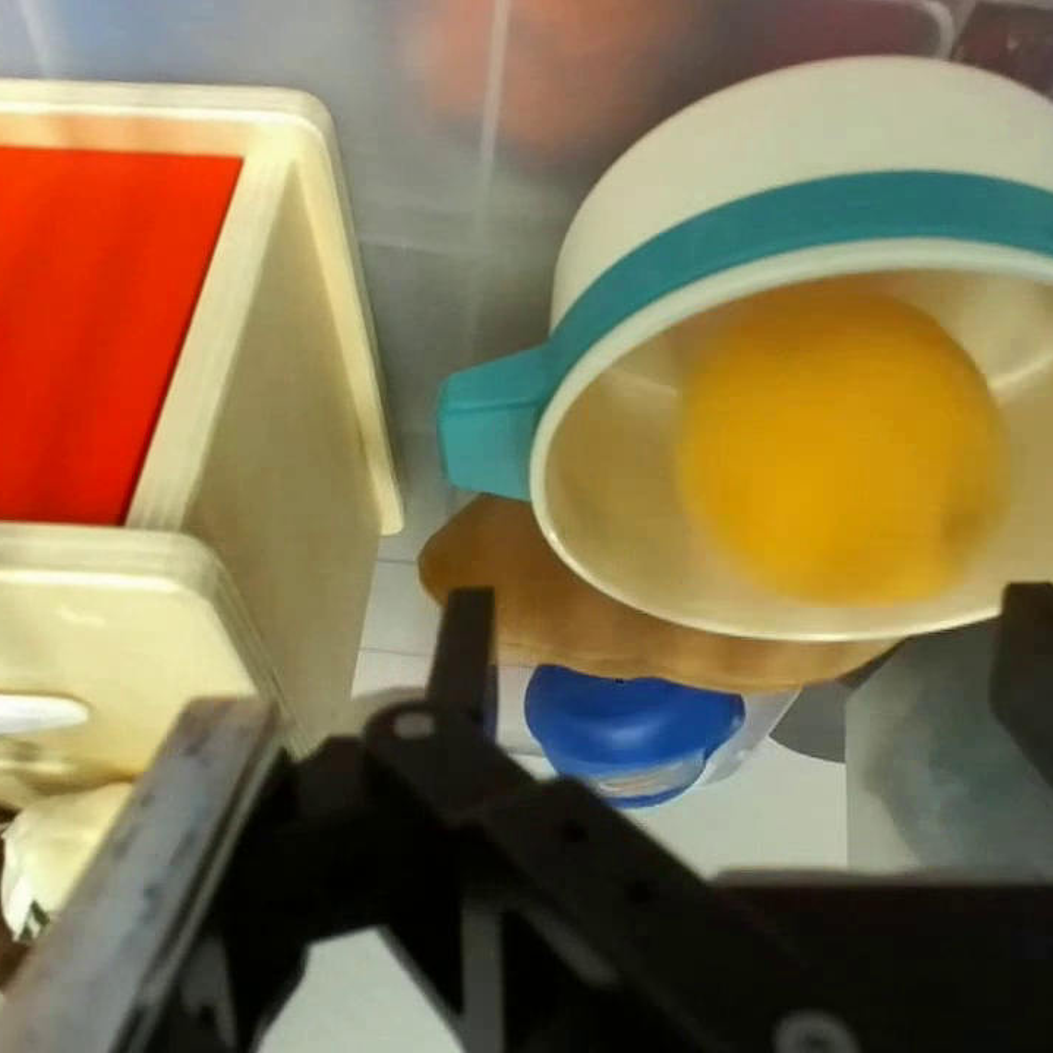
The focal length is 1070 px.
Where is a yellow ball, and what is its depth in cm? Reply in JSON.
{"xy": [841, 443], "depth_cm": 19.4}
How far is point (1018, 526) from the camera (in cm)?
22.1
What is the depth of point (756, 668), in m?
0.271
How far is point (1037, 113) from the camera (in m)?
0.181
